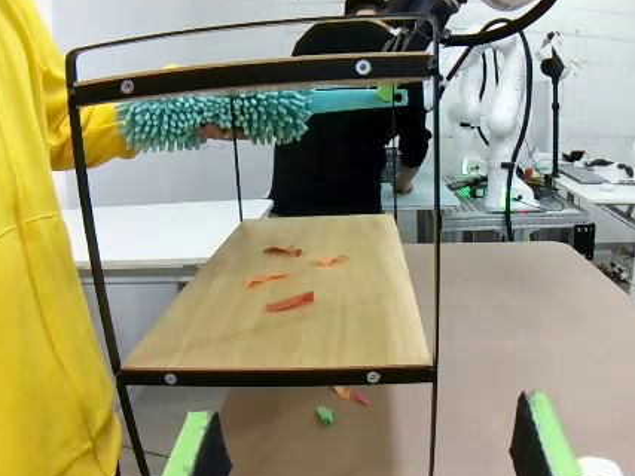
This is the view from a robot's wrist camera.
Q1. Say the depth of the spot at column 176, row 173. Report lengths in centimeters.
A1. 302.5 cm

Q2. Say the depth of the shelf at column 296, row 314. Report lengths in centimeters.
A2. 39.1 cm

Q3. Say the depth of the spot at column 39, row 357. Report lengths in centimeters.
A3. 51.2 cm

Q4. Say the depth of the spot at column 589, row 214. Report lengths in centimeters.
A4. 192.6 cm

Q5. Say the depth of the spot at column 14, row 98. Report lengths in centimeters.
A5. 50.7 cm

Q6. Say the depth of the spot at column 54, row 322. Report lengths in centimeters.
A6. 55.4 cm

